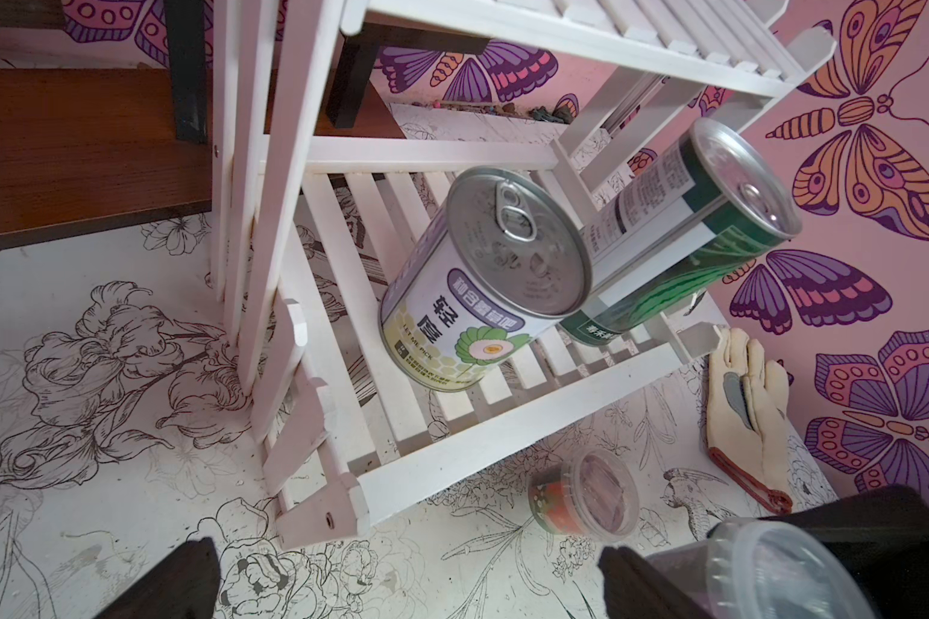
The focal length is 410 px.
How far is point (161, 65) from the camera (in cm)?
42.0
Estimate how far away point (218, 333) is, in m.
0.319
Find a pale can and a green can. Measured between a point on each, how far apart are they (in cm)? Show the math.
Pale can: at (494, 276), depth ≈ 16.1 cm
Green can: at (707, 209), depth ≈ 19.7 cm
Difference across the image ≈ 11.7 cm
Depth difference = 19.7 − 16.1 = 3.6 cm
Straight-line distance = √(difference across the image² + depth difference²) = √(11.7² + 3.6²) = 12.2 cm
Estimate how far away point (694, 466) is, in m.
0.476
